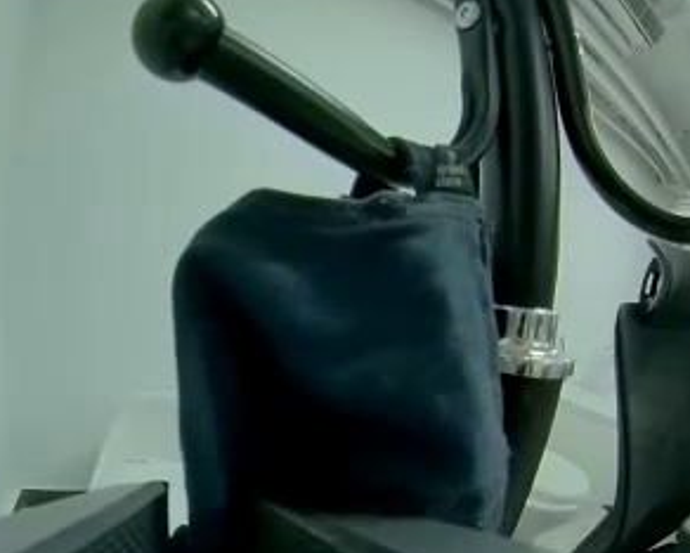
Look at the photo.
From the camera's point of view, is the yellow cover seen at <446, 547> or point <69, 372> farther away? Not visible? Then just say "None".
None

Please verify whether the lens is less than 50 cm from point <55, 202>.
no

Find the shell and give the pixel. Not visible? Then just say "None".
None

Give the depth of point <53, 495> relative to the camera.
Roughly 89.0 cm.

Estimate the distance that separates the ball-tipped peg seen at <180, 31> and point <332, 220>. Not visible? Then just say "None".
Just about 6.7 cm.

